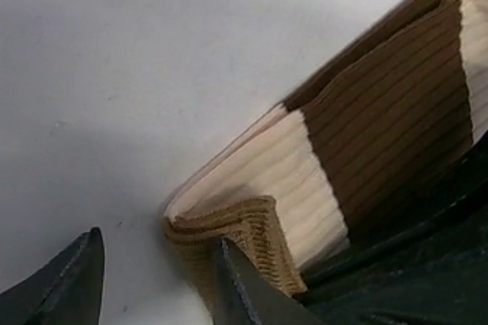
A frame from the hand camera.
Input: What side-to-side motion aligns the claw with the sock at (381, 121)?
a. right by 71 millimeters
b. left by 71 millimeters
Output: a
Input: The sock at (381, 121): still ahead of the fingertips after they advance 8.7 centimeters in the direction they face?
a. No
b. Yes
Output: a
